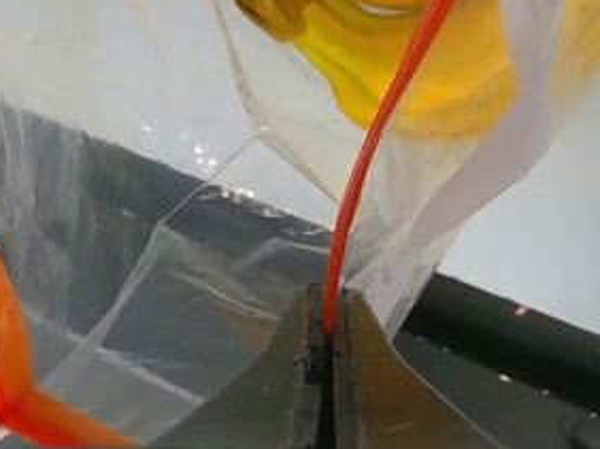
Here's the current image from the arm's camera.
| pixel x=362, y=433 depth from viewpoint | 8.3 cm. |
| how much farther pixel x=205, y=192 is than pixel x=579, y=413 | 6.8 cm. |
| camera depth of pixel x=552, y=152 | 34.7 cm. |
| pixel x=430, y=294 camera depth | 42.0 cm. |
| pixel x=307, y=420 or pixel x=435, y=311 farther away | Pixel x=435, y=311. |
